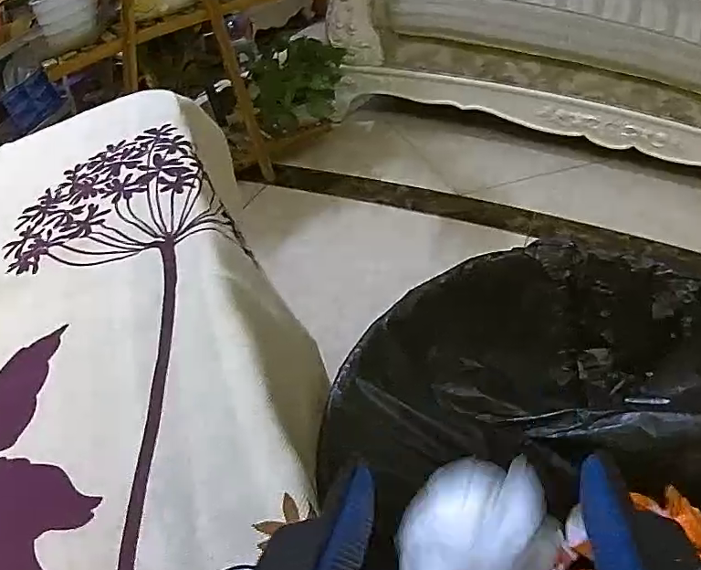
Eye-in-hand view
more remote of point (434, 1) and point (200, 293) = point (434, 1)
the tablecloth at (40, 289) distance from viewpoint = 0.21 meters
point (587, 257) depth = 0.31 meters
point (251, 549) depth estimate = 0.13 meters
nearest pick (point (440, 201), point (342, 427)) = point (342, 427)
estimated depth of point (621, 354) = 0.32 meters
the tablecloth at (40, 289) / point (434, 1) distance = 1.32 meters
